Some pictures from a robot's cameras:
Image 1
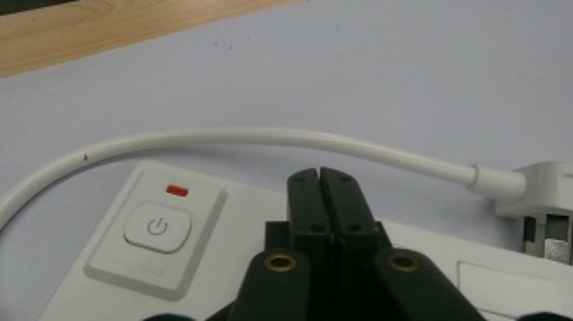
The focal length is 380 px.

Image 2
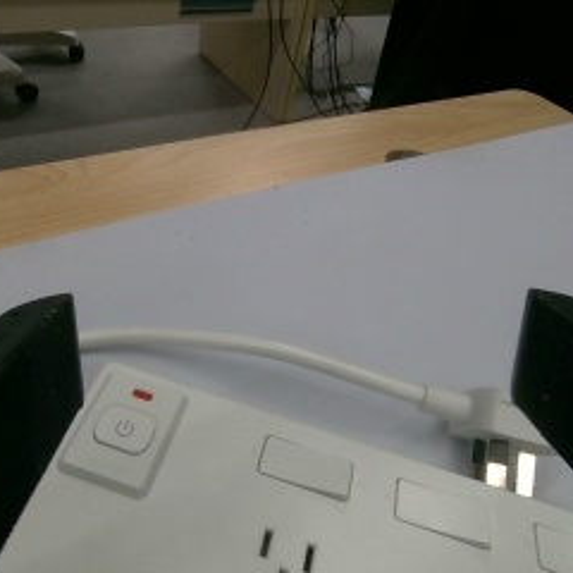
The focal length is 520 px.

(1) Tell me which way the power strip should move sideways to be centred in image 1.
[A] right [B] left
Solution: [A]
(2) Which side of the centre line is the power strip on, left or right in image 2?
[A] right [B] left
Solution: [B]
